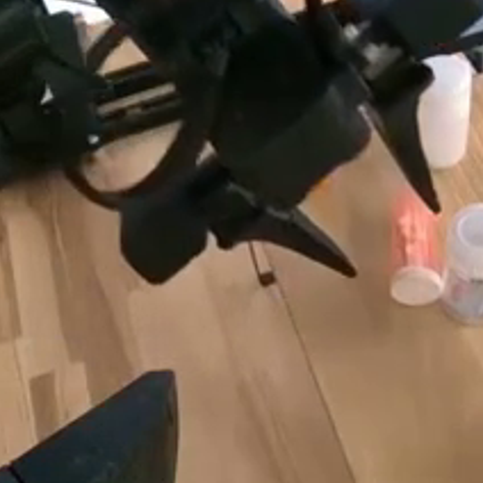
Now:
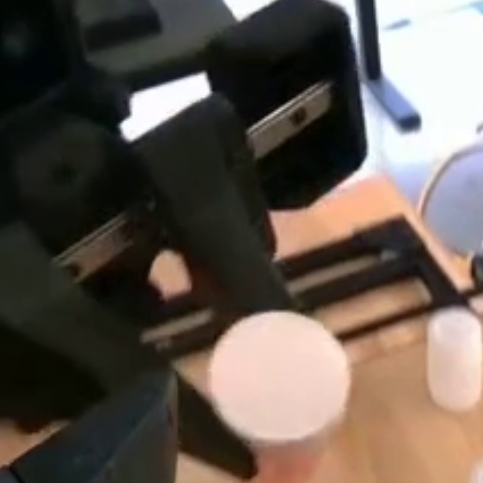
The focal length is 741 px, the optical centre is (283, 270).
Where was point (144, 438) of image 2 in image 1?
on the gripper
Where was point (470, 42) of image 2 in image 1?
out of view
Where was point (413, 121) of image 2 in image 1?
out of view
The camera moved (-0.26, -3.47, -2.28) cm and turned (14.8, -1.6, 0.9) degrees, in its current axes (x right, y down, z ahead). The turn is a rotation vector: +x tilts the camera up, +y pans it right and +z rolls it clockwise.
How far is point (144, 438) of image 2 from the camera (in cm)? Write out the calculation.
Same point in image 1: it moves with the camera, so can't triangulate
Depth ≈ 8.5 cm
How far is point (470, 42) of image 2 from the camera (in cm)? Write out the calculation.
Same point in image 1: out of view, so can't triangulate
Depth ≈ 293.3 cm
